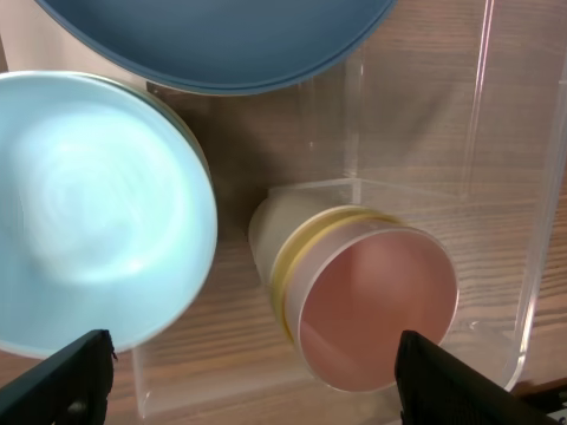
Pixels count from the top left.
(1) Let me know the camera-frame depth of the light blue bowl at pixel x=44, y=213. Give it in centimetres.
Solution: About 19.7 cm.
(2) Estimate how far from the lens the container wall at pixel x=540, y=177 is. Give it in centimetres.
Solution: About 35.4 cm.
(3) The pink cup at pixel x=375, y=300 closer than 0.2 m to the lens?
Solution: Yes.
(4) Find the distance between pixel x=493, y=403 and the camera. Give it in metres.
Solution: About 0.062 m.
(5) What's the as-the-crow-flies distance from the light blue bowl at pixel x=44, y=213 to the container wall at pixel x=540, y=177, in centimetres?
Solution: About 39.1 cm.
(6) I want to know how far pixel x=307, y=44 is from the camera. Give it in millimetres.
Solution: About 194 mm.
